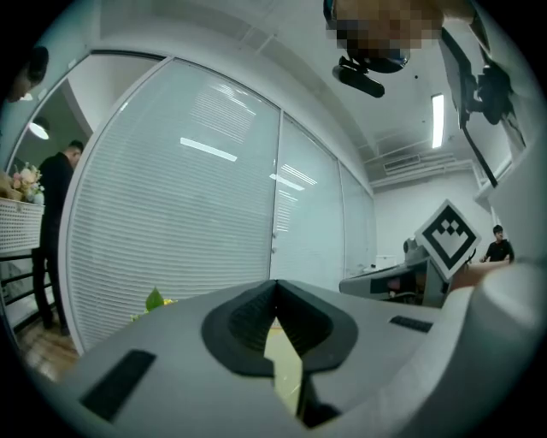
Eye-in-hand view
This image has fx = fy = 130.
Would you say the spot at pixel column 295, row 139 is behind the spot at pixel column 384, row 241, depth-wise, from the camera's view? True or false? false
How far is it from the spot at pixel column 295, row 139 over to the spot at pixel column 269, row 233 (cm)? 87.3
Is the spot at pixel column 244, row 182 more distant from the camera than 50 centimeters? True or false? true
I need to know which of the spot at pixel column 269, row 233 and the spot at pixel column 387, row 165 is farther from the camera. spot at pixel column 387, row 165
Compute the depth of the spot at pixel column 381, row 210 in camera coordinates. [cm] 238.7
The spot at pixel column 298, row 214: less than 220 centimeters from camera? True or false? true
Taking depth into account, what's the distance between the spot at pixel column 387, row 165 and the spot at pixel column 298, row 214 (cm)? 297.9
